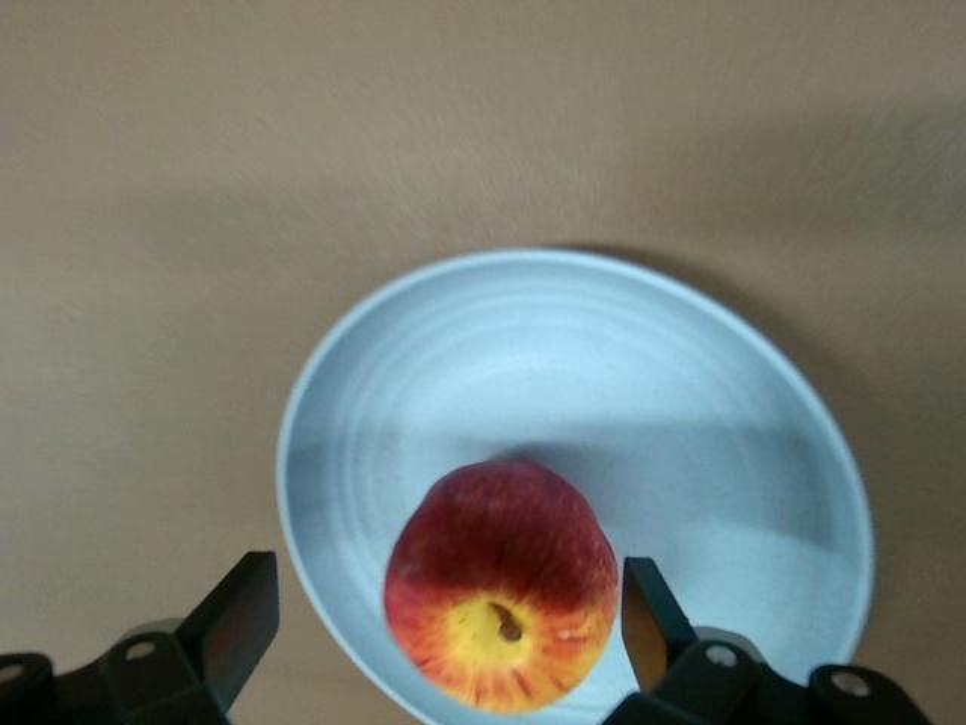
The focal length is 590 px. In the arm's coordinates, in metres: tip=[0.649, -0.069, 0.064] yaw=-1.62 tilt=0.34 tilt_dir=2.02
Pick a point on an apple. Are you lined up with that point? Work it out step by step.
Apple: pixel (501, 592)
Where the gripper would land: (451, 590)
Offset right in the picture ≈ 0.014 m
Offset up in the picture ≈ 0.002 m
Picture right, in the arm's axes = (cos(yaw), sin(yaw)) = (cos(-1.62), sin(-1.62)) = (-0.049, -0.999)
Picture up, in the arm's axes = (-sin(yaw), cos(yaw)) = (0.999, -0.049)
Move = offset right * picture right + offset up * picture up = 0.014 * (-0.049, -0.999) + 0.002 * (0.999, -0.049) = (0.001, -0.014) m
Goal = tip + move = (0.649, -0.069) + (0.001, -0.014) = (0.650, -0.083) m
Length of the move = sqrt(0.001^2 + (-0.014)^2) = 0.014 m
Lined up (within 0.02 m)? 0.014 < 0.02, so yes
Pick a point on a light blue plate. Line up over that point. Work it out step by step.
Light blue plate: pixel (575, 361)
Where the gripper would land: (451, 590)
Offset right in the picture ≈ 0.024 m
Offset up in the picture ≈ 0.054 m
Picture right, in the arm's axes = (cos(yaw), sin(yaw)) = (cos(-1.62), sin(-1.62)) = (-0.049, -0.999)
Picture up, in the arm's axes = (-sin(yaw), cos(yaw)) = (0.999, -0.049)
Move = offset right * picture right + offset up * picture up = 0.024 * (-0.049, -0.999) + 0.054 * (0.999, -0.049) = (0.053, -0.027) m
Goal = tip + move = (0.649, -0.069) + (0.053, -0.027) = (0.702, -0.096) m
Length of the move = sqrt(0.053^2 + (-0.027)^2) = 0.059 m
Lined up before the move (within 0.02 m)? 0.059 >= 0.02, so no
